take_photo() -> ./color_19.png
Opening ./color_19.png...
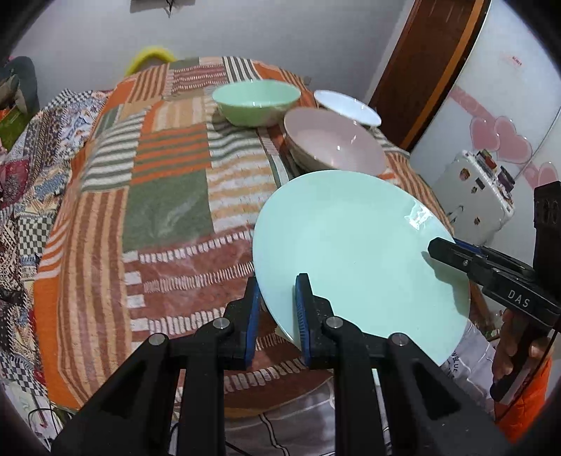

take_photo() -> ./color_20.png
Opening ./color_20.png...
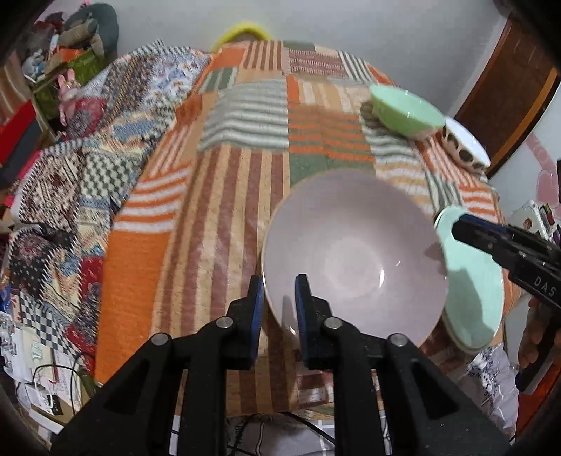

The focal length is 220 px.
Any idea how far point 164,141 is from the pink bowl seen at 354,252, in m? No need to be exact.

0.36

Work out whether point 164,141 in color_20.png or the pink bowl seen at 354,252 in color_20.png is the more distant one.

point 164,141 in color_20.png

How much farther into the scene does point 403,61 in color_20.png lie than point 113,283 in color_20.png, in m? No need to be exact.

0.99

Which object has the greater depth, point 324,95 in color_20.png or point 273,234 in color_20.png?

point 324,95 in color_20.png

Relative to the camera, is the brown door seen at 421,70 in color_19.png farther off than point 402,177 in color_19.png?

Yes.

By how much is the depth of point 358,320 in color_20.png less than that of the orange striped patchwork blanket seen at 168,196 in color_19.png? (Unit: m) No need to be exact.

0.09

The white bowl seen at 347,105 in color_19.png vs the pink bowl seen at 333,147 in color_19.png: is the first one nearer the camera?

No.

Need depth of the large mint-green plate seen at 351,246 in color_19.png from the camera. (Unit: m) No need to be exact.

0.15

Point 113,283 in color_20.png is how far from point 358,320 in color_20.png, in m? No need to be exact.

0.23

